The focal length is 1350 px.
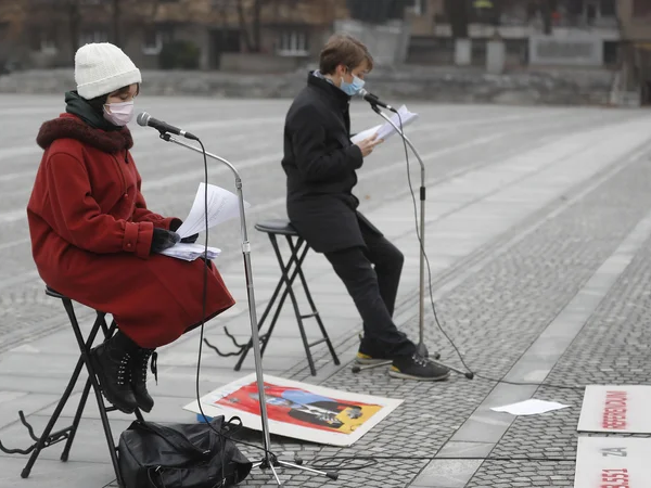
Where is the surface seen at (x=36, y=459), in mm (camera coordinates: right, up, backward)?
(-1246, -928, -5811)

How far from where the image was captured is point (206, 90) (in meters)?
49.6

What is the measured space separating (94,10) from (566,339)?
217 feet

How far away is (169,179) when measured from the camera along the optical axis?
711 inches

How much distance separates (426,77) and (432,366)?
42.6 m

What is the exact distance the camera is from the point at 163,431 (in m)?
5.45

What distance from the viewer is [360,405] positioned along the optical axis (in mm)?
6790

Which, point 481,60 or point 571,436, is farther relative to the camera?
point 481,60

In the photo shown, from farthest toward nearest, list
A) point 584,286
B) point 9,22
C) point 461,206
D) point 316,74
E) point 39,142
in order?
1. point 9,22
2. point 461,206
3. point 584,286
4. point 316,74
5. point 39,142

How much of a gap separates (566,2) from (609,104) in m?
21.8

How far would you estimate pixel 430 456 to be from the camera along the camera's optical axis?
602cm

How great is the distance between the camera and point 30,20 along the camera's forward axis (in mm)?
71500

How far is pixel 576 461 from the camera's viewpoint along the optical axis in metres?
5.88

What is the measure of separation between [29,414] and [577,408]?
9.03ft

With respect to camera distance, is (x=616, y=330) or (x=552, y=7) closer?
(x=616, y=330)

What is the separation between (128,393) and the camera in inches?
217

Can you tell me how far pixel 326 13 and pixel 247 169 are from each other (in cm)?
5220

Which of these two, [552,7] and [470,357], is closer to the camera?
[470,357]

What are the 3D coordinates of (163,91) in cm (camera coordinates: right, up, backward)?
(-599, 563, -4982)

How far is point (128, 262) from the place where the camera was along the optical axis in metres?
5.27

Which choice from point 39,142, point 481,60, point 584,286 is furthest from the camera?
point 481,60

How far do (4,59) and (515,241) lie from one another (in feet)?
210

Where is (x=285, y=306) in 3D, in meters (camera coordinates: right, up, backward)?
(-0.29, -0.45, -9.83)
